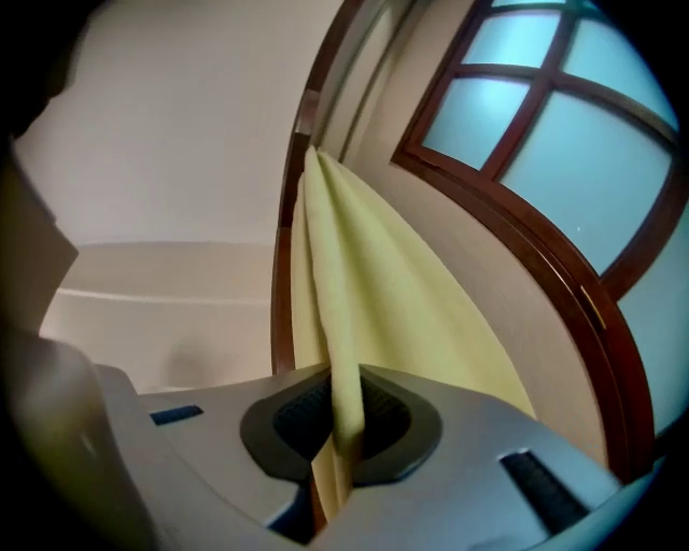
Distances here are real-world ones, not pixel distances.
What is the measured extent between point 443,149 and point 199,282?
4.603ft

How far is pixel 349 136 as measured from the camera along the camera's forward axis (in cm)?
61.5

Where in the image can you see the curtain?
(355, 280)

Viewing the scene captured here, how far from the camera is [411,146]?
1.152 feet

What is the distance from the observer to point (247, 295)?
0.98m

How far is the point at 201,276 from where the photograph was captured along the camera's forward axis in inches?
36.43

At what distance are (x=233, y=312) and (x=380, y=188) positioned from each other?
1026 mm

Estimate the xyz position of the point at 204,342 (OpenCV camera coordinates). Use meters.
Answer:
(-0.784, 0.345, 0.691)

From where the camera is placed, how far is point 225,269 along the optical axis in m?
1.03

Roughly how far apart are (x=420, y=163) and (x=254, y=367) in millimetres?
1075

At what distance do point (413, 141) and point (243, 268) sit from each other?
49.13 inches

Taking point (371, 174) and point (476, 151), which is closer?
point (476, 151)

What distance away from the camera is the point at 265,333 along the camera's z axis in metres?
0.87

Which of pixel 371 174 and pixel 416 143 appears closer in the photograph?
pixel 416 143

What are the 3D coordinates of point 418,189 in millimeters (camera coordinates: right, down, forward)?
(170, -215, 339)

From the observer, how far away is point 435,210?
0.30m

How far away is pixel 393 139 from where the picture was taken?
1.356 feet

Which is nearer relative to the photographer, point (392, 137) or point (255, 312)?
point (392, 137)
